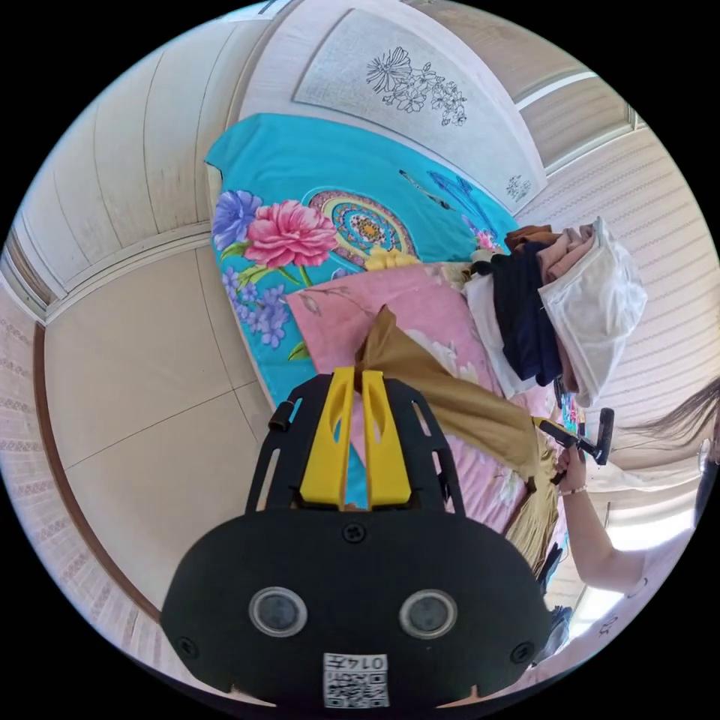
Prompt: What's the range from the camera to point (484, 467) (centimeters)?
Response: 28.9 cm

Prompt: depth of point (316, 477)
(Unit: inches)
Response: 2.6 in

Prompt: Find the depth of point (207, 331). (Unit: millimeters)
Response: 637 mm

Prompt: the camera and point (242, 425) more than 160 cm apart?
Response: no

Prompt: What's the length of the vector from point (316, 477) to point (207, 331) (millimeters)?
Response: 813 mm

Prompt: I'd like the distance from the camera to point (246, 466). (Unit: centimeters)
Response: 61.7 cm

